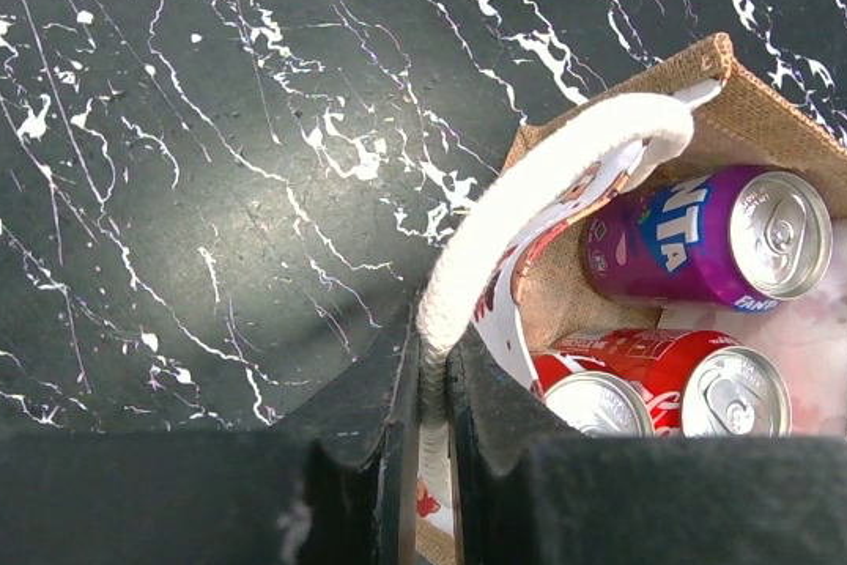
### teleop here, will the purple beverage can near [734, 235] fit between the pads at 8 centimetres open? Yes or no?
yes

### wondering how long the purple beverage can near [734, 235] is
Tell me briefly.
That's around 11.8 centimetres.

